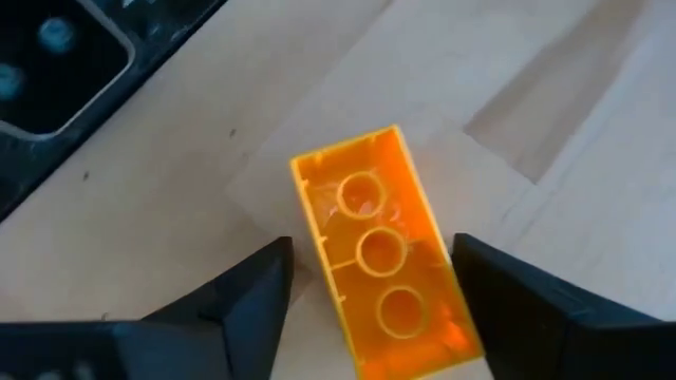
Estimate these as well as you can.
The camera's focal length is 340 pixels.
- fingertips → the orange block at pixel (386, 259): 0.020 meters
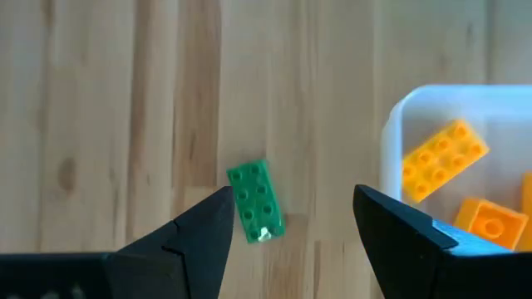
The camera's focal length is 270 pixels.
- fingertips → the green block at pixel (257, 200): 0.111 meters
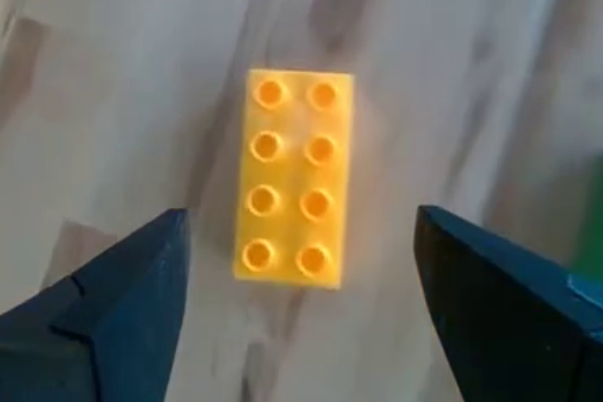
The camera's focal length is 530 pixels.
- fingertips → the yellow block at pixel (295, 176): 0.051 meters
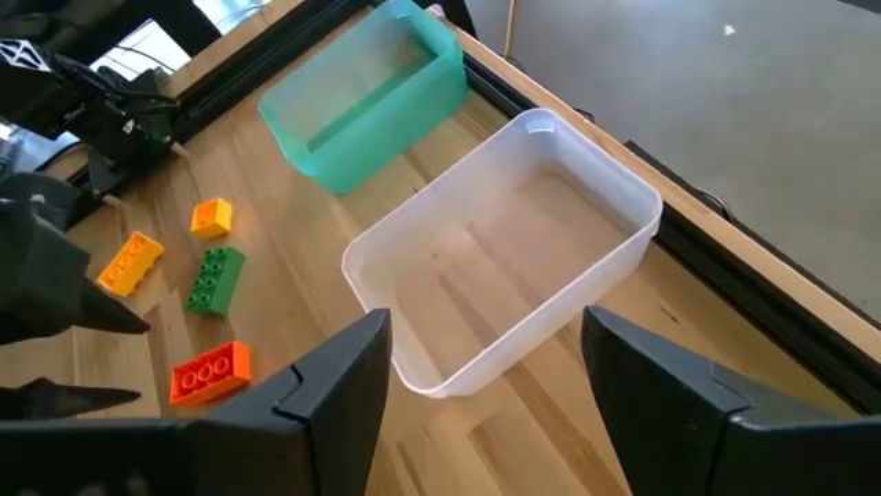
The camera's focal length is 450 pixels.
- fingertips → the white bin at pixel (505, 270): 0.235 meters
